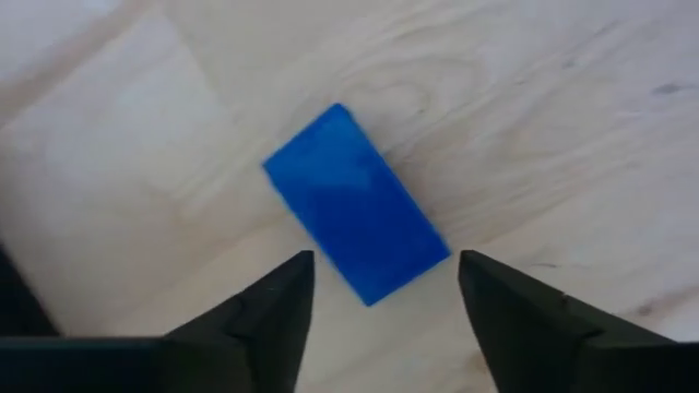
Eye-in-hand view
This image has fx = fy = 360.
camera depth of the blue block (centimeters)	11
width across the blue block (centimeters)	3
the blue block estimated length (centimeters)	6
